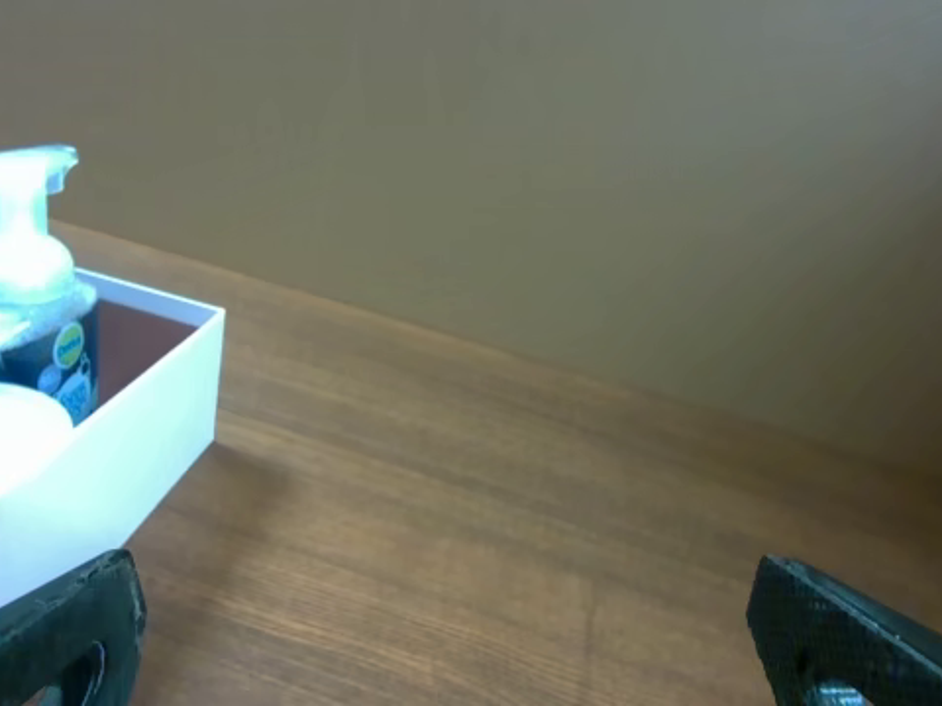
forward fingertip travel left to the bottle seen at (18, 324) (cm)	18.9
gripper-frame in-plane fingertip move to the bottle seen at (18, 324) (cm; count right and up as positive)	(-20.1, -3.6)
